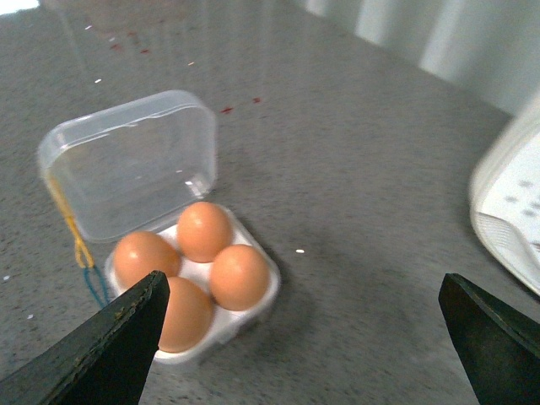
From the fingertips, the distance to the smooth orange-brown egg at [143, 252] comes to 14.6 cm.
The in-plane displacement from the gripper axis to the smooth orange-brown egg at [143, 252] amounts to 9.0 cm to the left and 6.4 cm down.
